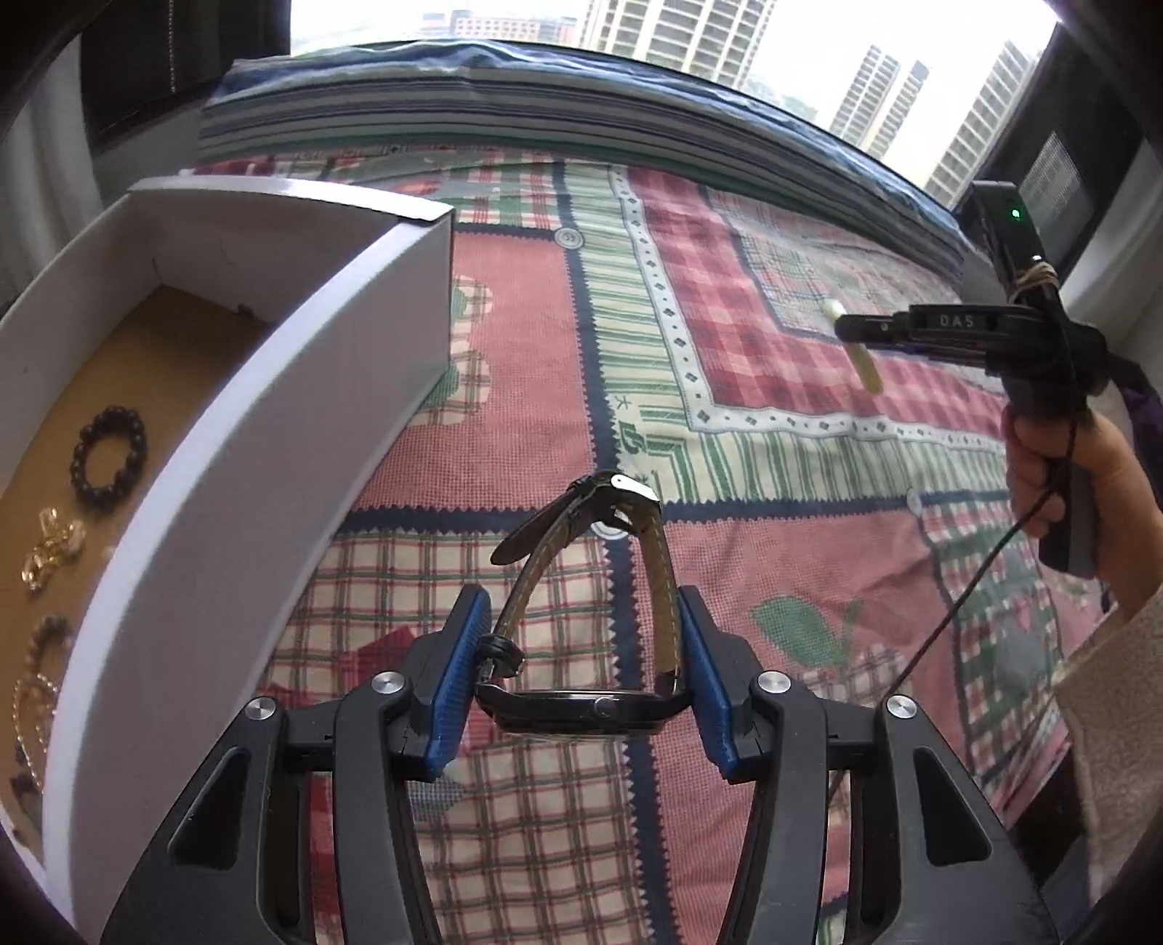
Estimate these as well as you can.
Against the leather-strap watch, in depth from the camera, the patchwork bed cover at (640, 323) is farther.
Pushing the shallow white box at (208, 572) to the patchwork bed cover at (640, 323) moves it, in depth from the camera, farther
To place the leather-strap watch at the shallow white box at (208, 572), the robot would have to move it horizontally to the left in the image.
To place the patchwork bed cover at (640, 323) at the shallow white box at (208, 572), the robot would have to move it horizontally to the left in the image.
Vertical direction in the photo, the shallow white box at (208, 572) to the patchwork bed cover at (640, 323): up.
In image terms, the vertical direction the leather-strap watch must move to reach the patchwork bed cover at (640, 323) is up.
